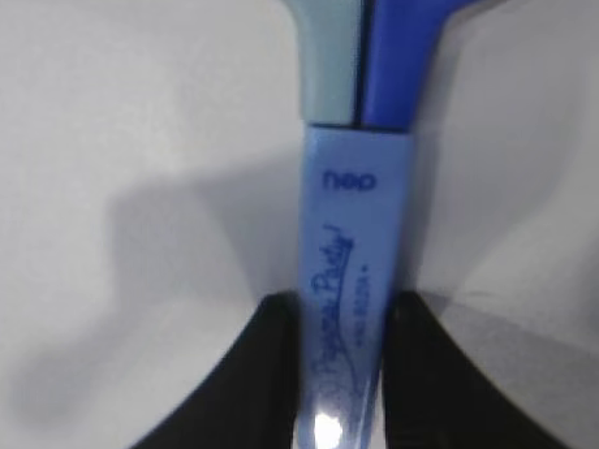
the blue scissors at (360, 216) depth (from camera) ... 10 cm
the spot at (263, 151) distance from viewpoint ... 11 cm
the spot at (233, 158) distance from lens ... 11 cm
range to the spot at (357, 385) ... 12 cm
measured depth of the spot at (334, 414) ... 12 cm
the spot at (559, 363)–the blue scissors at (360, 216) distance ... 5 cm
closer to viewer the spot at (559, 363) vs the spot at (242, 340) ... The spot at (242, 340)
the spot at (330, 254) distance from lens ... 11 cm
